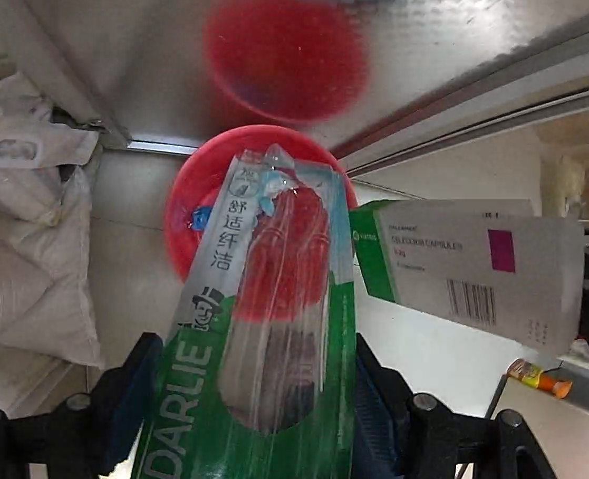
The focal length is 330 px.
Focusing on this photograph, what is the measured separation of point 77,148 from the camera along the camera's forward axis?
0.35m

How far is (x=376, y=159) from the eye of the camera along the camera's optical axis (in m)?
0.49

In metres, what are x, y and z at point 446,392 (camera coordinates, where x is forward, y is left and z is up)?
(0.785, -0.455, -0.429)

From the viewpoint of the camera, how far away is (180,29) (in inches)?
7.59

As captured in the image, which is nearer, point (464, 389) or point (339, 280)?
point (339, 280)

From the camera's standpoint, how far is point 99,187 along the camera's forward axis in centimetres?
46.9

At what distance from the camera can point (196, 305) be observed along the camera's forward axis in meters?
0.11

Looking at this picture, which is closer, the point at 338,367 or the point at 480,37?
the point at 338,367

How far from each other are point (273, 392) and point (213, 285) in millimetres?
47

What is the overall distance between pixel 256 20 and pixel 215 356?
0.683 ft

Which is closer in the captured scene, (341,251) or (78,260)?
(341,251)

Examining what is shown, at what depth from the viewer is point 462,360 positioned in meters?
0.80

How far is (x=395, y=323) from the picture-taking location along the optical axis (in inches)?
27.93

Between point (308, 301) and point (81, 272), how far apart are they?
1.333 feet

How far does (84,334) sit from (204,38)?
1.372ft

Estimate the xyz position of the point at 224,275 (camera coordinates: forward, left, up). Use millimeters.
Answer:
(122, 27, -14)

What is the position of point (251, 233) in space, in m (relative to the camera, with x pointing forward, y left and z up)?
(0.139, 0.018, 0.002)

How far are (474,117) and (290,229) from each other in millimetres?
239

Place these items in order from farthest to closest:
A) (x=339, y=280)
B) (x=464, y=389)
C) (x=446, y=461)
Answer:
(x=464, y=389), (x=339, y=280), (x=446, y=461)

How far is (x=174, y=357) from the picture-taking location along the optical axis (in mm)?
96

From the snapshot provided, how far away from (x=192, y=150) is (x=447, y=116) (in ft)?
1.31

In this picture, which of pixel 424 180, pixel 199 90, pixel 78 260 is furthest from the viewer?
pixel 424 180

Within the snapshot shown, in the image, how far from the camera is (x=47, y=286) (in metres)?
0.34
